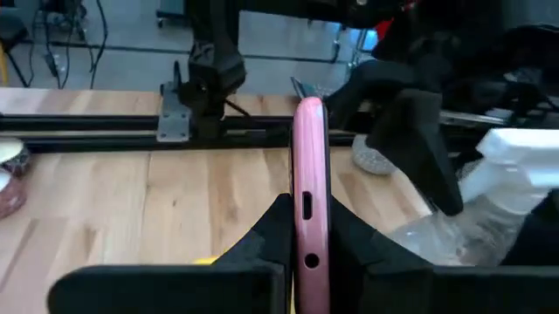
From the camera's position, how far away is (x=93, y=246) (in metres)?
0.341

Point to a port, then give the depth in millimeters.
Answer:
(307,206), 85 millimeters

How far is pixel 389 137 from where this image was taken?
0.662 ft

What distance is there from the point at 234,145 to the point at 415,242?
34.4cm

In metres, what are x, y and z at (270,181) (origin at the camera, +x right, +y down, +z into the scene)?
(-0.019, 0.036, 0.465)

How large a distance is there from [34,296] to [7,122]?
30.5 centimetres

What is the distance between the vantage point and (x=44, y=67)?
193.5 centimetres

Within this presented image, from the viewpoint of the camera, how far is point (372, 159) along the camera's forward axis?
0.496 m

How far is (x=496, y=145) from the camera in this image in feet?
0.527

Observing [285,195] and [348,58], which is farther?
[348,58]

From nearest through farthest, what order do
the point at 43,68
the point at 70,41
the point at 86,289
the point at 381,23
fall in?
the point at 86,289 < the point at 381,23 < the point at 43,68 < the point at 70,41

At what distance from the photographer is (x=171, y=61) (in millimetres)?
2252

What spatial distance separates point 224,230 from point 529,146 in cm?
33.4

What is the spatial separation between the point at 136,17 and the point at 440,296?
3361mm

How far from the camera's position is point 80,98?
0.540 metres

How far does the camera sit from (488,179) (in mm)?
171

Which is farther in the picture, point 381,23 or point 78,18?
point 78,18

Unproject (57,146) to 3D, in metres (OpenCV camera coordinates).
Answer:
(-0.346, -0.020, 0.431)
